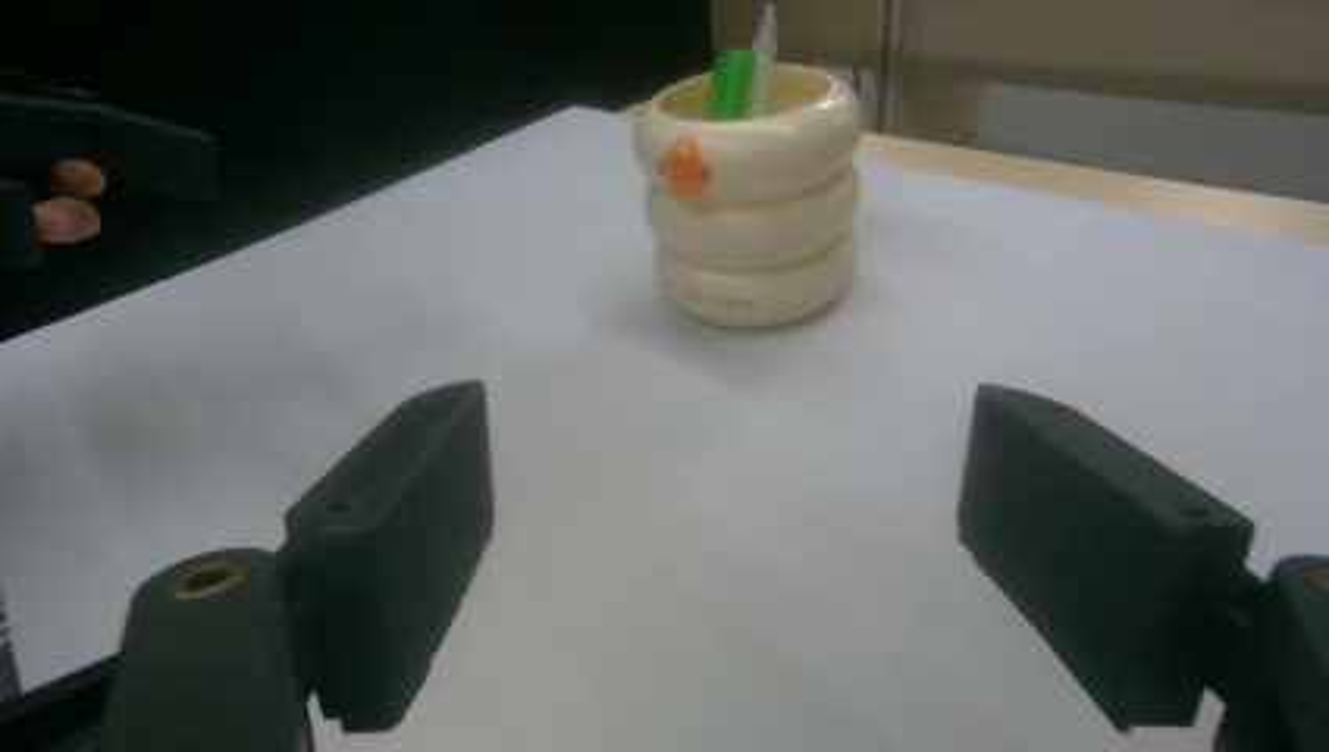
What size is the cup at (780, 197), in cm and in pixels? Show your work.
Physical size ≈ 9.4 cm
Opposite edges: (647, 197), (857, 197)
Size in pixels = 857 - 647 = 210 px
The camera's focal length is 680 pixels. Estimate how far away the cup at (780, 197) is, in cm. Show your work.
Depth = focal length * physical size / size in pixels = 680 * 9.4 / 210 = 30.4 cm
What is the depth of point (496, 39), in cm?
87.0
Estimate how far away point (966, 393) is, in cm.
27.5
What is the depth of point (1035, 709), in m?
0.18
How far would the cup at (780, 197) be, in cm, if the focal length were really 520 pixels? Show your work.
Depth = focal length * physical size / size in pixels = 520 * 9.4 / 210 = 23.3 cm
